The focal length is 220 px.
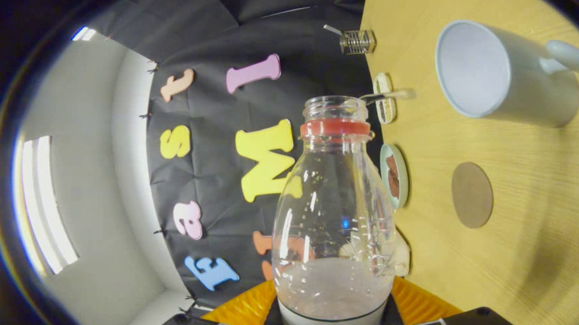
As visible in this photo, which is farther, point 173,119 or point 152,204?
point 152,204

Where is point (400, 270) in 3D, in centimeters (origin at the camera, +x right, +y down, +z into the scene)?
(30.4, 34.7, 47.3)

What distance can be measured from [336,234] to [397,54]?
0.497m

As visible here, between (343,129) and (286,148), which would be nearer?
(343,129)

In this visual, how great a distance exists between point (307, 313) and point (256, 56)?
111.6 cm

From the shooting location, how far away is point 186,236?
1.136m

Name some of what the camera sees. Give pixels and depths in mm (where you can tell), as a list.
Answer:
- little wire-like holder [357,42]
- round brown coaster [472,195]: 194 mm
- wooden table [534,260]
- clear plastic bottle [332,234]
- small dish [394,175]
- white cup [505,77]

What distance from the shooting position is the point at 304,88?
85.9cm

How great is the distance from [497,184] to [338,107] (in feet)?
0.655

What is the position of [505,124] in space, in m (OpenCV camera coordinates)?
(0.194, -0.053, 0.122)

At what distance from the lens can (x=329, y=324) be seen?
0.070 meters

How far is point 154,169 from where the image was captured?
3.984ft

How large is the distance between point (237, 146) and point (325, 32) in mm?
735

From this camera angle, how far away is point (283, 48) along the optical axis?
35.09 inches

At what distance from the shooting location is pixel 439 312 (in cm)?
5.7

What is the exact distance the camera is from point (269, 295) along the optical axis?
0.101 meters

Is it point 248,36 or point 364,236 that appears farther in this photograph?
point 248,36

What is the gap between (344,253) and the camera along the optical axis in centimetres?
7.6
